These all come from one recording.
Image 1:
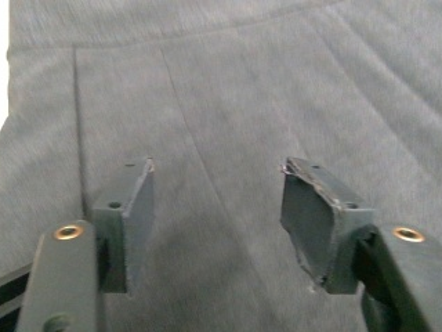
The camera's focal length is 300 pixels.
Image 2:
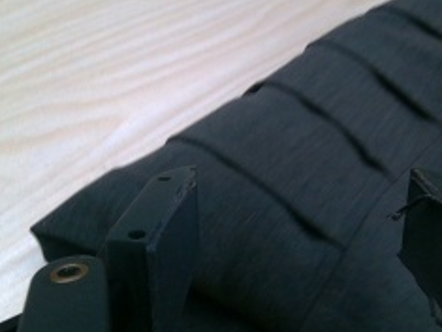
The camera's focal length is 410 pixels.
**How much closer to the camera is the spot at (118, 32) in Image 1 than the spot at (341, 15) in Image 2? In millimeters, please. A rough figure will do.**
107 mm

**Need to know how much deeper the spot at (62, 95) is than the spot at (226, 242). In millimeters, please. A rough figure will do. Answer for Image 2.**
around 74 mm

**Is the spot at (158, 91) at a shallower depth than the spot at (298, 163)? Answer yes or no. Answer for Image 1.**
no

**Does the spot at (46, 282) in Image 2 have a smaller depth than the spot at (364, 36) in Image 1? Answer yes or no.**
yes

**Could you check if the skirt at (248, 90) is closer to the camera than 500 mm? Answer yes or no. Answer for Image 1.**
yes

